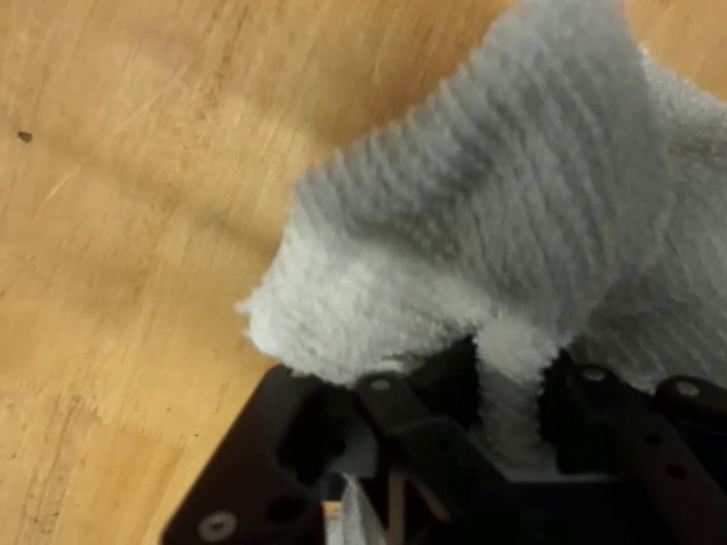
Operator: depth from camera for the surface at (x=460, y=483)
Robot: Estimated at 8.5 centimeters.
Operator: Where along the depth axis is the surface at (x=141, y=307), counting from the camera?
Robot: 28.6 centimeters, roughly.
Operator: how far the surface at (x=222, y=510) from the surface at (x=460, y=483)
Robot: Around 3.7 centimeters.
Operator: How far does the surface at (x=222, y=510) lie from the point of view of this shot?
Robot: About 8.7 centimeters from the camera.
